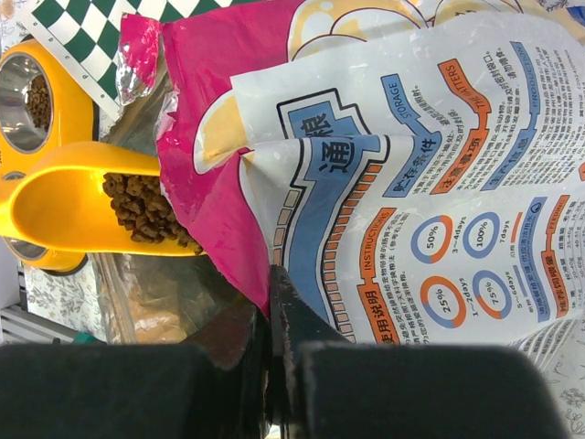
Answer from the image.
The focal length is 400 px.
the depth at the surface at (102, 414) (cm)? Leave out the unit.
2.9
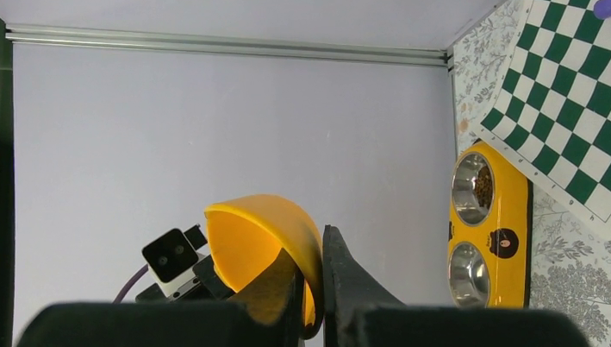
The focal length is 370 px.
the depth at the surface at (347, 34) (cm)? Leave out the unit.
82.1
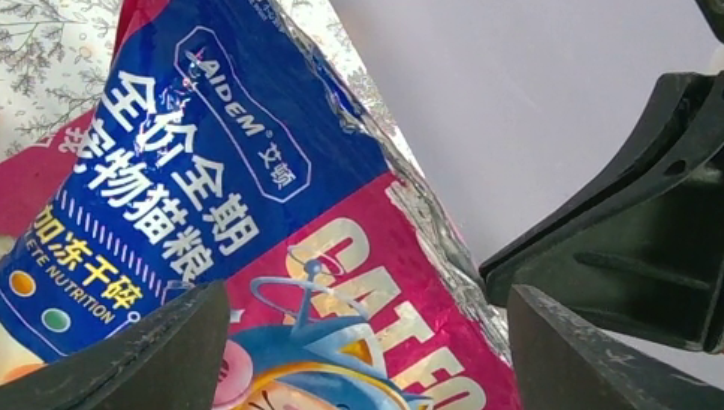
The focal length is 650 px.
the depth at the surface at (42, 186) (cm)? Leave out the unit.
29.9
